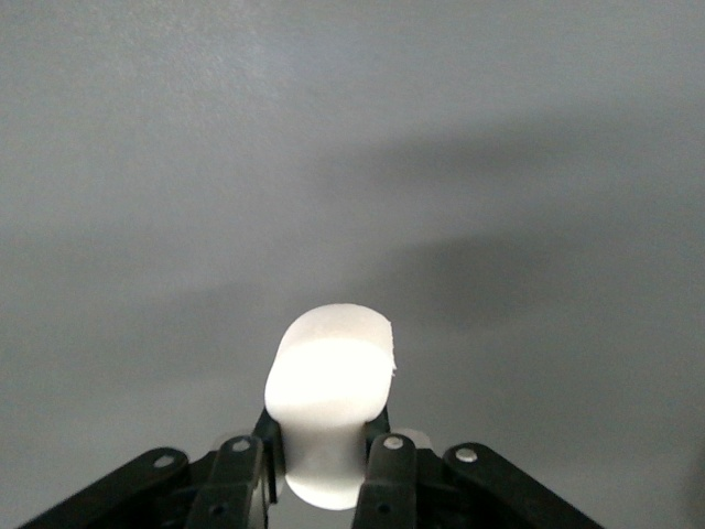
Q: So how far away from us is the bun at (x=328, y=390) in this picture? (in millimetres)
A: ~131 millimetres.
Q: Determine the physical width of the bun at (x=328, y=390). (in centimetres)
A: ~3.7 centimetres.
